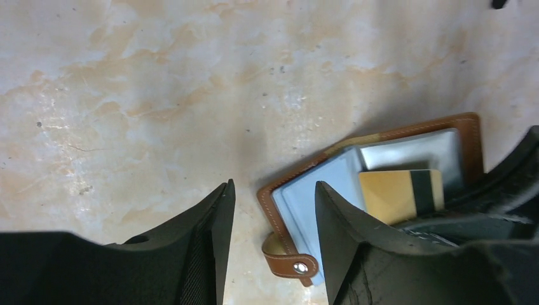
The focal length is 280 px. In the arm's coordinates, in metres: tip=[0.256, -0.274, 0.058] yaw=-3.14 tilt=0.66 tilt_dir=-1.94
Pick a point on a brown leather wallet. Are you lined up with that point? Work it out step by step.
Brown leather wallet: pixel (279, 250)
Where the gripper would land if lowered straight down: (256, 164)
Offset right in the picture ≈ 0.015 m
Offset up in the picture ≈ -0.066 m
Picture right, in the arm's axes = (cos(yaw), sin(yaw)) = (cos(-3.14), sin(-3.14)) = (-1.000, -0.002)
Picture up, in the arm's axes = (-sin(yaw), cos(yaw)) = (0.002, -1.000)
Move = offset right × picture right + offset up × picture up = 0.015 × (-1.000, -0.002) + (-0.066) × (0.002, -1.000) = (-0.015, 0.066) m
Goal = tip + move = (0.256, -0.274) + (-0.015, 0.066) = (0.241, -0.208) m
Distance to move = √((-0.015)² + 0.066²) = 0.068 m
Lined up (within 0.02 m)? 0.068 ≥ 0.02, so no
